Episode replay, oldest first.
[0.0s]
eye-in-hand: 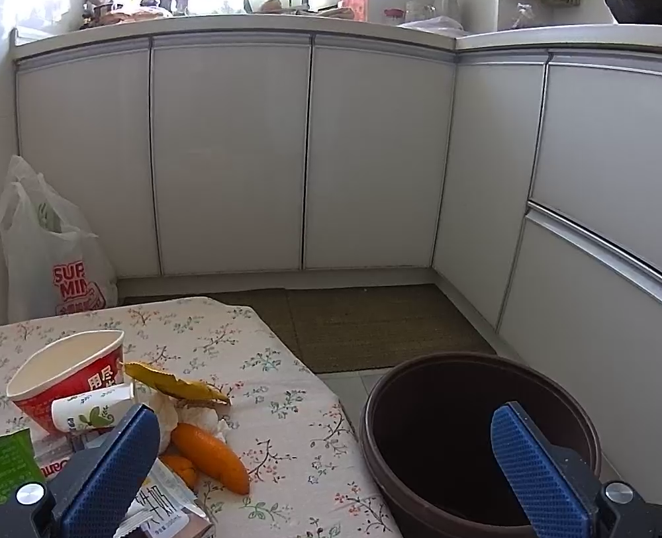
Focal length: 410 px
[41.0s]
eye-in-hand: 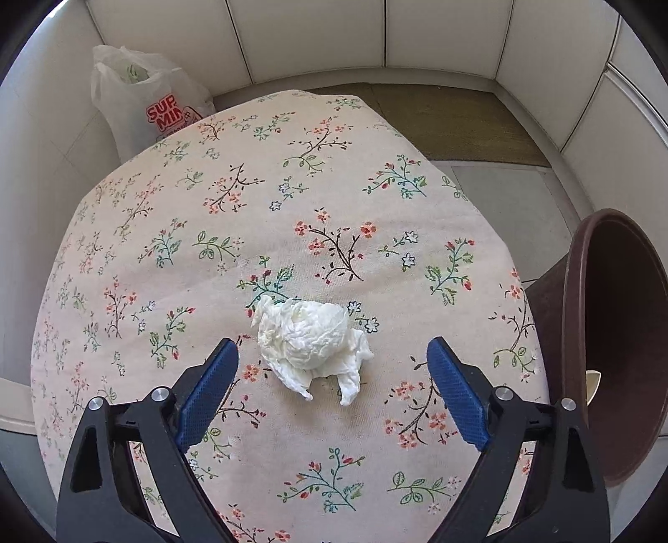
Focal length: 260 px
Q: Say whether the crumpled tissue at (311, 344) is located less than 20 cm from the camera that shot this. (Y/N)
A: Y
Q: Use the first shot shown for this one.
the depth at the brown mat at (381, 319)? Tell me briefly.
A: Relative to the camera, the brown mat at (381, 319) sits at a depth of 113.0 cm.
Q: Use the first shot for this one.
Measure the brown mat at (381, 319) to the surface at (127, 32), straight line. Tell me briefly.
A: The Euclidean distance from the brown mat at (381, 319) to the surface at (127, 32) measures 103.4 cm.
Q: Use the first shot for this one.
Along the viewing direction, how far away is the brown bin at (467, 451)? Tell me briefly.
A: The camera is separated from the brown bin at (467, 451) by 51.8 cm.
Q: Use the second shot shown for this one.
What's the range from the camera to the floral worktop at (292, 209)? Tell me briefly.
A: The floral worktop at (292, 209) has a depth from the camera of 18.7 cm.
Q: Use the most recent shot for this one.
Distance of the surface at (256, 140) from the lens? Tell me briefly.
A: The distance between the lens and the surface at (256, 140) is 22.6 cm.
